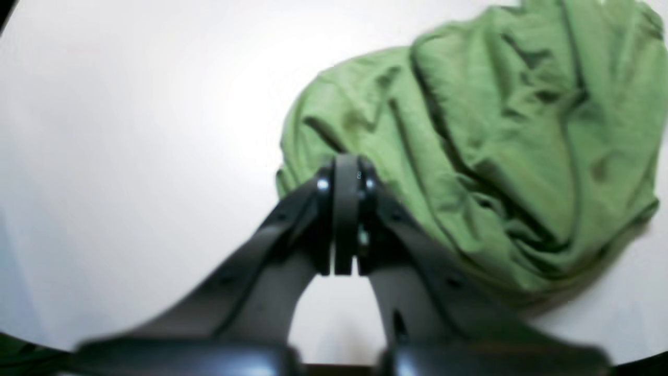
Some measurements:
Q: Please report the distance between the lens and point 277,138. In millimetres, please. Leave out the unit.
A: 250
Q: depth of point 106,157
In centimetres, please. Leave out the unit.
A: 24.9
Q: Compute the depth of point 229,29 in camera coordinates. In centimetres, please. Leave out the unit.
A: 27.6
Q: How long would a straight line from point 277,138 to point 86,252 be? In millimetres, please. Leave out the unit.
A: 186
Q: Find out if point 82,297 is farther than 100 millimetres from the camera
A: yes
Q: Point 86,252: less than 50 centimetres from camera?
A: yes
